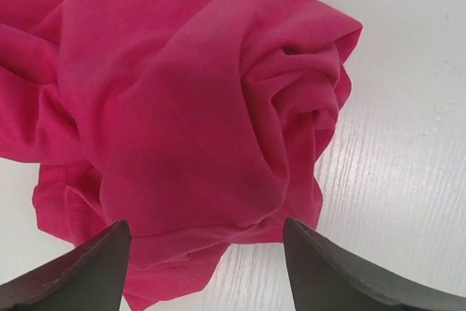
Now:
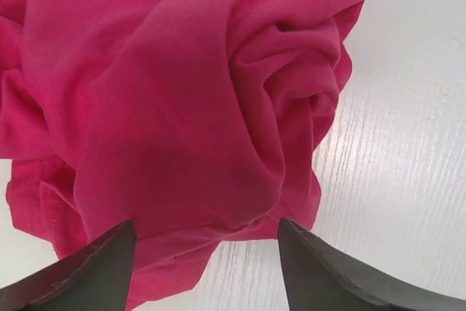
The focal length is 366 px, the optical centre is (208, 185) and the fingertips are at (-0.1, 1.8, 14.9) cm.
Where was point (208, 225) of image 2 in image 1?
[219, 224]
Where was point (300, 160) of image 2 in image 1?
[304, 168]
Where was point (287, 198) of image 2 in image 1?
[291, 201]
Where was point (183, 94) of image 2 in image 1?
[201, 108]
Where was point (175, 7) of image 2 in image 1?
[194, 32]
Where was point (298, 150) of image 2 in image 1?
[302, 159]
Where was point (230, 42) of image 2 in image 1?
[243, 63]
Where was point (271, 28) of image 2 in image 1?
[279, 52]
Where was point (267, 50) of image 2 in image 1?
[274, 70]
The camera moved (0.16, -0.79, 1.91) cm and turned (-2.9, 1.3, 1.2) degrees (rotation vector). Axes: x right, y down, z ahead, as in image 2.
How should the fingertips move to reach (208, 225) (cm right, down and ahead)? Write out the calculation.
Same point in image 1: (219, 224)
Lens distortion: small
Without the rotation = (219, 224) rotated by (2.9, -1.3, -1.2) degrees = (211, 205)
Disparity in y = 205 − 225 = -20 px
Pixels from centre = 205 − 185 = 20 px
Depth = (focal length × move down − pixels from centre × move ahead) / disparity = (366 × (-0.79) − 20 × 1.91) / (-20) = (-289.14 − 38.2) / (-20) = -327.34 / (-20) = 16.4 cm
Right of the camera = (x − centre x) × depth / focal length = (208 − 208) × 16.4 / 366 = 0.0 cm
Down from the camera = (y − centre y) × depth / focal length = (225 − 185) × 16.4 / 366 = 1.8 cm
Offset = (right, down, depth) − fingertips = (0.0, 1.8, 16.4) − (-0.1, 1.8, 14.9) = (0.1, 0.0, 1.5) cm
Is that point where the fingertips would close? maybe
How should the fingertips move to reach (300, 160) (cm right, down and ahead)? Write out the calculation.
Same point in image 1: (304, 168)
Lens distortion: small, but the point shifts too little to triangulate reliably
Depth by eye ≈ 16.5 cm
Right of the camera = (x − centre x) × depth / focal length = (300 − 208) × 16.5 / 366 = 4.1 cm
Down from the camera = (y − centre y) × depth / focal length = (160 − 185) × 16.5 / 366 = -1.1 cm
Offset = (right, down, depth) − fingertips = (4.1, -1.1, 16.5) − (-0.1, 1.8, 14.9) = (4.2, -2.9, 1.6) cm
Is that point where the fingertips would close? no
